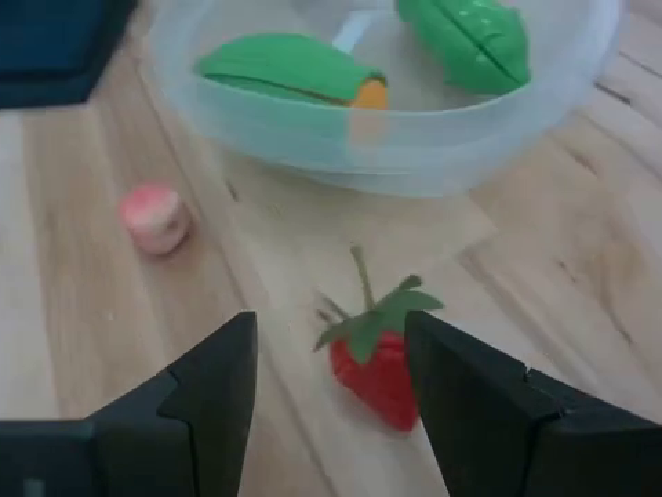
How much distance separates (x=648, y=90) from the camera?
0.200 m

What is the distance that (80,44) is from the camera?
0.860ft

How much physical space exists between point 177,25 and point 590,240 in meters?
0.187

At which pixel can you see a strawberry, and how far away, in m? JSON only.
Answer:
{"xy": [378, 362], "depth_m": 0.125}

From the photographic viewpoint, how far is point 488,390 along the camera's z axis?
0.071 metres

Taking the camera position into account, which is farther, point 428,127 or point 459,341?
point 428,127

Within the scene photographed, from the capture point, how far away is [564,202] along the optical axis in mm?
176

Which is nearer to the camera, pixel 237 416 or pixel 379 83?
pixel 237 416

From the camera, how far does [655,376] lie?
14.1 cm

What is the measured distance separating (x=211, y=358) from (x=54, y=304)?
141 mm

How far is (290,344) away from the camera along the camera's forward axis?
0.158 m

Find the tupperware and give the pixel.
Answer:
(400, 102)

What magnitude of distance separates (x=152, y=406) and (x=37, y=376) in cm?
13.8

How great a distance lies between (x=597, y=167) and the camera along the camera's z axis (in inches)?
7.19

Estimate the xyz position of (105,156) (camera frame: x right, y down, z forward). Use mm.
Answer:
(-118, -48, 224)

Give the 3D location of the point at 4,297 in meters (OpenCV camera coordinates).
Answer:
(-0.144, 0.022, 0.184)

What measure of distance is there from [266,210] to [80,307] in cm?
8.8

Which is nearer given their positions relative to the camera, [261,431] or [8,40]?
[261,431]

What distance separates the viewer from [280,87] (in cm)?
16.1
